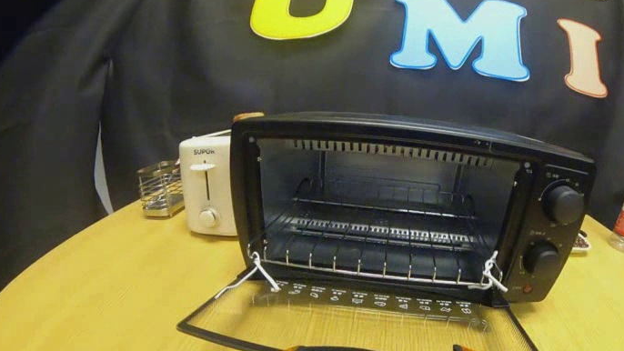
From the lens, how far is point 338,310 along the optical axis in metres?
0.231

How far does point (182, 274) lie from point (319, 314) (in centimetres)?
16.8

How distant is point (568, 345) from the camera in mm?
141

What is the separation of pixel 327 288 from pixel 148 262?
0.231 m

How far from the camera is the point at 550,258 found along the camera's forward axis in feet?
0.589

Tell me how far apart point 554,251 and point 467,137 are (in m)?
0.141

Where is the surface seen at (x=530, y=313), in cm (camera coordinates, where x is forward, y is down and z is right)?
(20.1, 15.4, 21.6)

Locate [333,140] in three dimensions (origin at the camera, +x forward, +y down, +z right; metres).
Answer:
(0.227, -0.031, 0.016)

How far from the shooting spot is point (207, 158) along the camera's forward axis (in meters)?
0.375

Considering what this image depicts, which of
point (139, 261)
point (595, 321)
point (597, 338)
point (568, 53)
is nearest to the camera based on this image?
point (597, 338)

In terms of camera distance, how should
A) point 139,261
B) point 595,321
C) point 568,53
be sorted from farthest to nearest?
point 568,53
point 139,261
point 595,321

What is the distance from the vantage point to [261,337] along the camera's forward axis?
19.6 cm

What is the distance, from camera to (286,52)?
2.264 ft

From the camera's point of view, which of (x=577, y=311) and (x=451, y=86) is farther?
(x=451, y=86)

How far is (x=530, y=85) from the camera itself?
56.4 cm

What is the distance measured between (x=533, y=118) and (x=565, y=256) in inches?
22.40

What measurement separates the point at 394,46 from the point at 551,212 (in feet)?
1.972

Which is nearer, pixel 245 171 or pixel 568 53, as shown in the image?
pixel 245 171

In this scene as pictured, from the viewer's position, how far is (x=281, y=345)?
18.8cm

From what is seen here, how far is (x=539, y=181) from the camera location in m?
0.186

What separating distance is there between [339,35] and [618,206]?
997 mm

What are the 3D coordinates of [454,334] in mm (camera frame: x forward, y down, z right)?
(188, 151, 114)

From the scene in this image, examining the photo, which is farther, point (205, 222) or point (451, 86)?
point (451, 86)
